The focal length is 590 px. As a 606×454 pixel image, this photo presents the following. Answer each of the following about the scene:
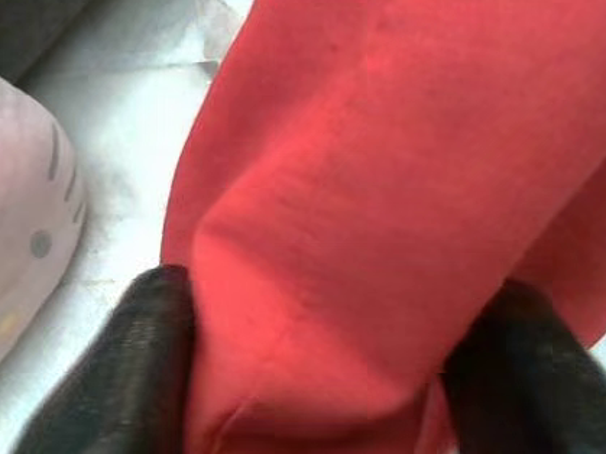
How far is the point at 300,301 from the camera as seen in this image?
67mm

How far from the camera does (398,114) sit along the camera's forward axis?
64 millimetres

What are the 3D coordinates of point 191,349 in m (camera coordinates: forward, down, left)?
(0.070, 0.015, 0.013)

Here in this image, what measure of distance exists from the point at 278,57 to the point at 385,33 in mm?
28

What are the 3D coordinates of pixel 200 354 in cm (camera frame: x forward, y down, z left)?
(6.9, 1.5, 1.2)

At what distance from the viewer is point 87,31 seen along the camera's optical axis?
2.698ft

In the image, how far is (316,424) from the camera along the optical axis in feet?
0.213

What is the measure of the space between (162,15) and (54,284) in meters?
0.409

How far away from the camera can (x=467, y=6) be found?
0.204ft

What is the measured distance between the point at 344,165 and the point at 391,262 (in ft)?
0.039

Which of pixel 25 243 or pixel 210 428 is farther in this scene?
pixel 25 243

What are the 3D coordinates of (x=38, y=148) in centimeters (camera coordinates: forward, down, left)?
(57.4, -7.8, 26.1)

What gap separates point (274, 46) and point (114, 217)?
663mm

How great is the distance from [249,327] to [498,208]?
0.030 metres

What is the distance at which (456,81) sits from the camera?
0.061 m

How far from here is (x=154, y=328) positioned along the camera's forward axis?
6.8 cm

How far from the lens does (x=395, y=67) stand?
0.214ft

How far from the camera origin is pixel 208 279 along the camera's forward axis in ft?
0.251

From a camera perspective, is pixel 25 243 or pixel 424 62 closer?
pixel 424 62

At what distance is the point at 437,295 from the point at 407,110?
2.0cm
